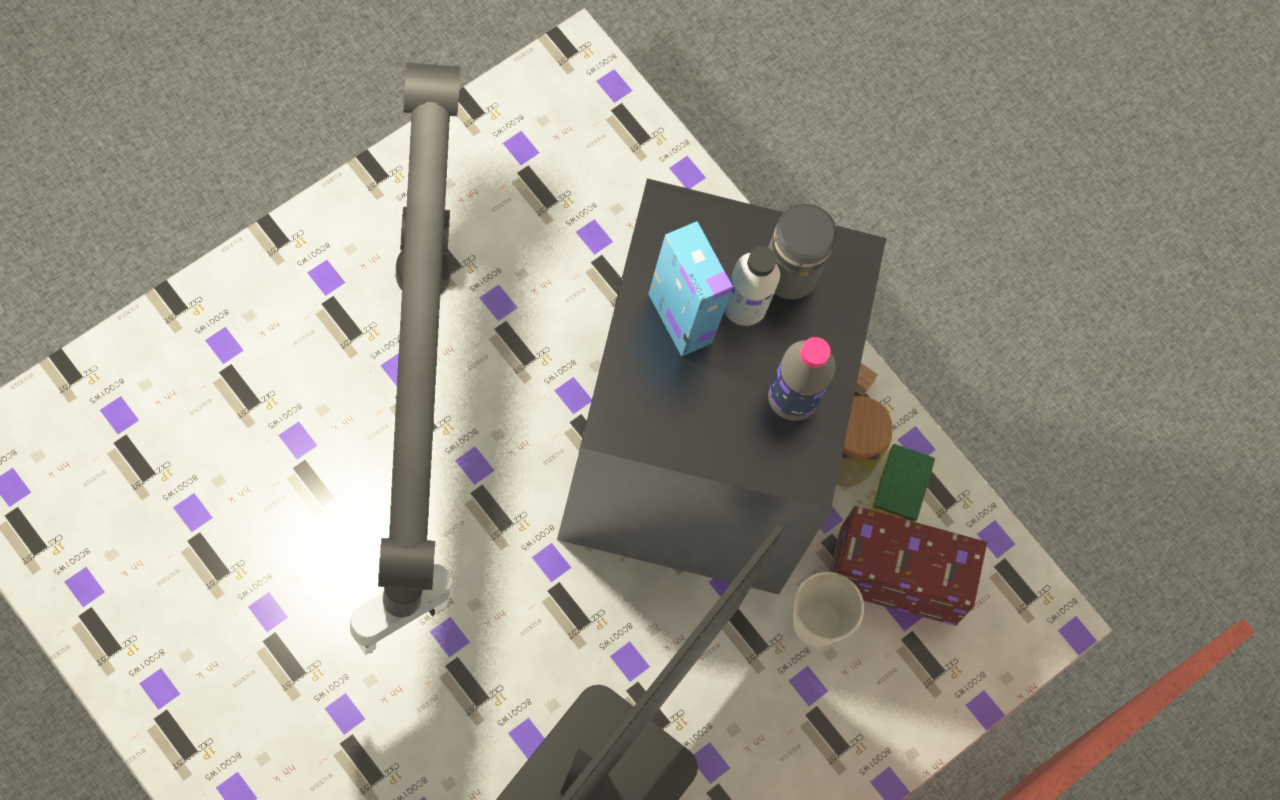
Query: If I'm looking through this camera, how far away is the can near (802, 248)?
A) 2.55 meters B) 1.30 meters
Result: A) 2.55 meters
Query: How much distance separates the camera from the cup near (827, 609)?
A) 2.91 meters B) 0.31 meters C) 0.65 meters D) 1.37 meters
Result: A) 2.91 meters
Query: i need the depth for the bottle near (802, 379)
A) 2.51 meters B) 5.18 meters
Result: A) 2.51 meters
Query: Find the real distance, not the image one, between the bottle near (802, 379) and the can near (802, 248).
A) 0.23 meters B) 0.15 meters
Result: B) 0.15 meters
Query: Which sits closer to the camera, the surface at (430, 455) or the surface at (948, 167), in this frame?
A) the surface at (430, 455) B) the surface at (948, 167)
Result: A) the surface at (430, 455)
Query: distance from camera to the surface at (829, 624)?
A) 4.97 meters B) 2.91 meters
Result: B) 2.91 meters
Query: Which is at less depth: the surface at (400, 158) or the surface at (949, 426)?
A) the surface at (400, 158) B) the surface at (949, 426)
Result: A) the surface at (400, 158)
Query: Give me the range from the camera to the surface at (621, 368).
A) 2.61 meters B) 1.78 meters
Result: A) 2.61 meters
